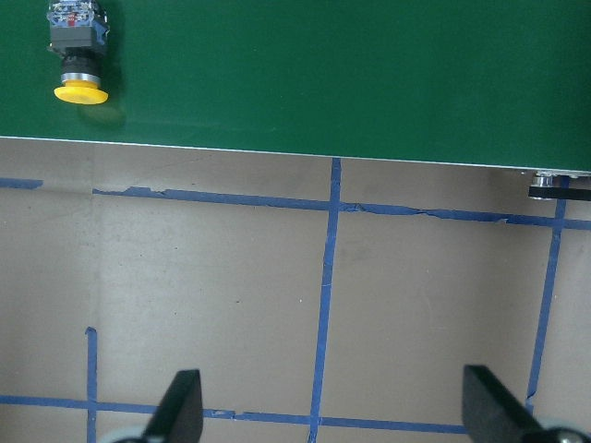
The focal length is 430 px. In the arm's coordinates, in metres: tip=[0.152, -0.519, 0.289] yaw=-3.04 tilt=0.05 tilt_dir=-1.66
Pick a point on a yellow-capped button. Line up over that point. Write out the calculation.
Yellow-capped button: at (77, 91)
Where the gripper would land: (307, 259)
Error right in the image ~ -0.181 m
Error up in the image ~ 0.154 m
Image right, in the arm's axes = (cos(yaw), sin(yaw)) = (cos(-3.04), sin(-3.04)) = (-0.995, -0.101)
Image up, in the arm's axes = (-sin(yaw), cos(yaw)) = (0.101, -0.995)
Move = error right * image right + error up * image up = -0.181 * (-0.995, -0.101) + 0.154 * (0.101, -0.995) = (0.196, -0.135) m
Target = tip + move = (0.152, -0.519) + (0.196, -0.135) = (0.348, -0.654) m
Distance to move = sqrt(0.196**2 + (-0.135)**2) = 0.238 m
Lined up to begin with (within 0.02 m)? 0.238 >= 0.02, so no
